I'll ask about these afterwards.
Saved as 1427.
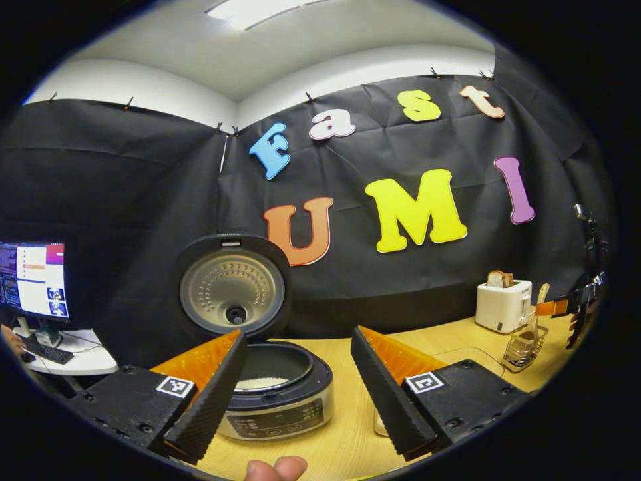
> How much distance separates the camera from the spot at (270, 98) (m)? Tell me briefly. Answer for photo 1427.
It's 1.478 meters away.
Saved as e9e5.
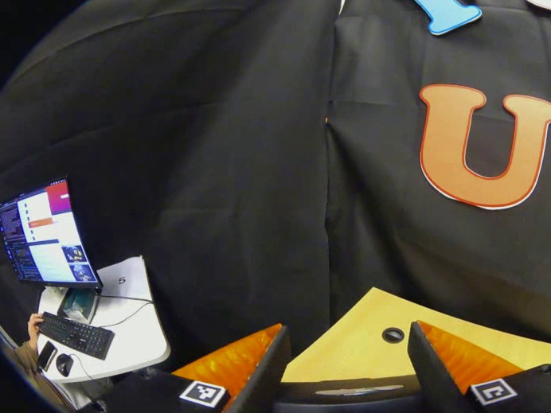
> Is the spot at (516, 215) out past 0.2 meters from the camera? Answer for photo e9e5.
yes
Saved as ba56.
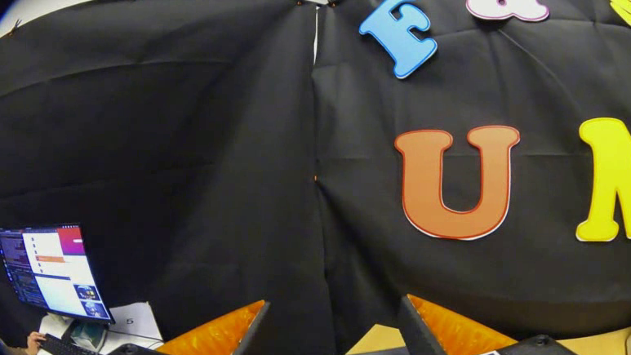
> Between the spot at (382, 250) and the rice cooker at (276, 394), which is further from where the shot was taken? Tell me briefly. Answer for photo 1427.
The spot at (382, 250), it's more distant.
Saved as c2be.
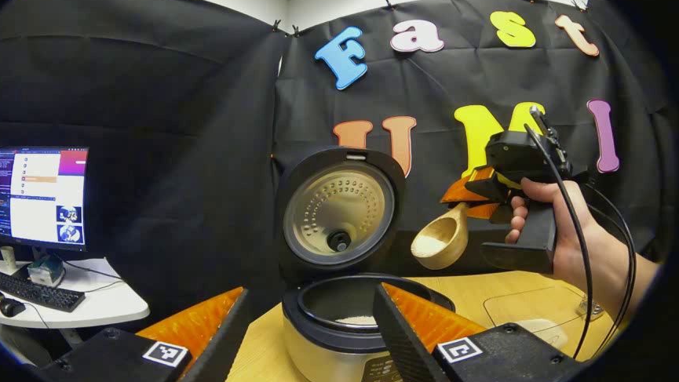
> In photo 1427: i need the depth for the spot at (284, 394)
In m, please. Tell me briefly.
Roughly 0.182 meters.
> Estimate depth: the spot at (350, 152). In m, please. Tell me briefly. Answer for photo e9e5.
Depth: 0.636 meters.
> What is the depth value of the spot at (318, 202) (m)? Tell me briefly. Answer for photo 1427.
Roughly 0.837 meters.
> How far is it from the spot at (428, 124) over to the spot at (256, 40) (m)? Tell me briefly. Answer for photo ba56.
Estimated: 0.635 meters.
